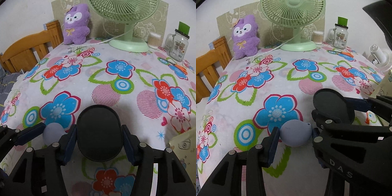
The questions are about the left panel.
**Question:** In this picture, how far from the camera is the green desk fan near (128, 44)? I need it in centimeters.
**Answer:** 29.0 centimeters.

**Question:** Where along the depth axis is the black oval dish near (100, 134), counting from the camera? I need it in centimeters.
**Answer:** 10.3 centimeters.

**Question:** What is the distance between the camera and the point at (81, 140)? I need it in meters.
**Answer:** 0.100 meters.

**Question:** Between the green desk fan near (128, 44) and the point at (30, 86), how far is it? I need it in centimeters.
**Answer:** 35.8 centimeters.

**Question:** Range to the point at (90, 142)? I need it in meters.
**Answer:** 0.098 meters.

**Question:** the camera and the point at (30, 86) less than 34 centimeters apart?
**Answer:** Yes.

